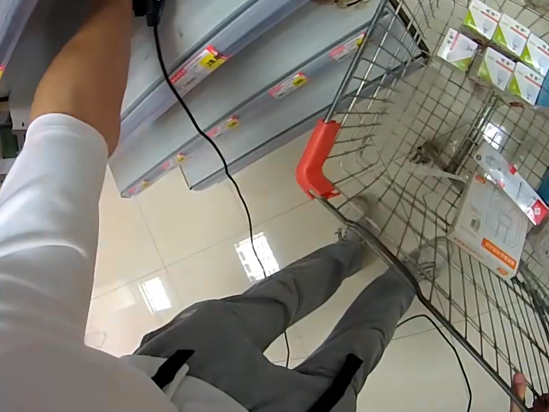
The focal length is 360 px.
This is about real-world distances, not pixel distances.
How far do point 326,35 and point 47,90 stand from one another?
569mm

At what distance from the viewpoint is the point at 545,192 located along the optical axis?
482mm

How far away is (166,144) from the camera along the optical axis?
0.949m

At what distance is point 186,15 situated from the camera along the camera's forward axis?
1.457 feet

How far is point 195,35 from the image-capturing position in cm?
43.9

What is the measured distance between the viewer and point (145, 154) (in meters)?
0.987

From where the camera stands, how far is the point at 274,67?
733 mm

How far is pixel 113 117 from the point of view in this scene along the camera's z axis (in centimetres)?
27.9

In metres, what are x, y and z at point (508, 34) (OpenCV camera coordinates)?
(0.354, -0.248, 0.409)

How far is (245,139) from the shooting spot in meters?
1.165

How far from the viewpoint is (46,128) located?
211mm

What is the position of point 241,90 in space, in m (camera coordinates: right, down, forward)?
(-0.071, -0.259, 0.777)

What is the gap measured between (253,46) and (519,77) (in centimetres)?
52.1

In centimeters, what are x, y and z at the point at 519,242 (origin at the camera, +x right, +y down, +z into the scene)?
(41.9, 6.3, 50.8)
